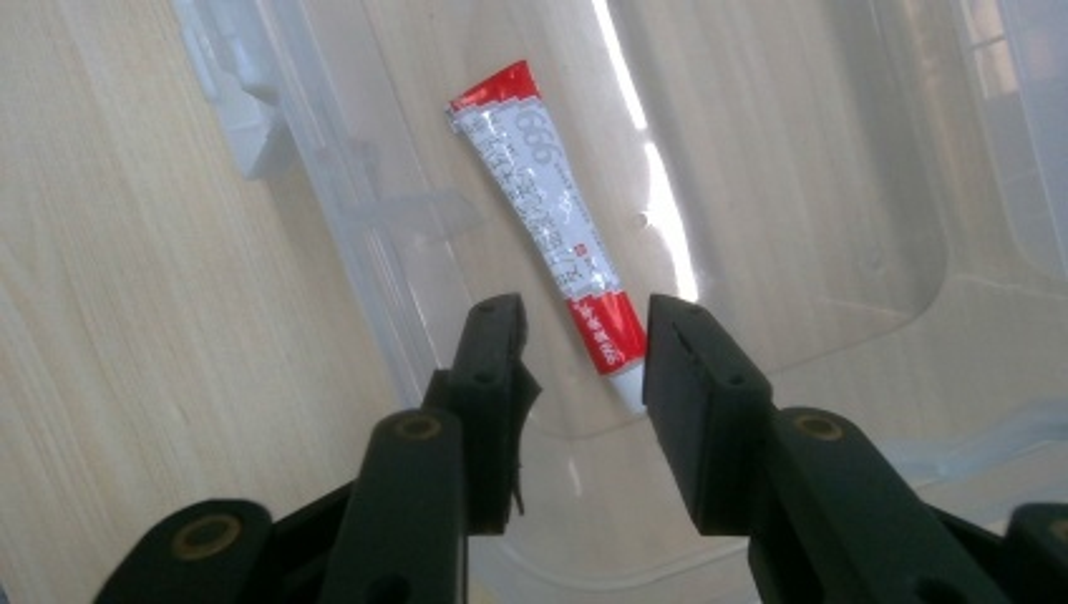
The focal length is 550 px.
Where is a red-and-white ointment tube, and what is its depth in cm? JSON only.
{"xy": [499, 111], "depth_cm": 19.0}
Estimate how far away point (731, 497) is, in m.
0.07
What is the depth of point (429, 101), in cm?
20.1
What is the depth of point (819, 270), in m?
0.21
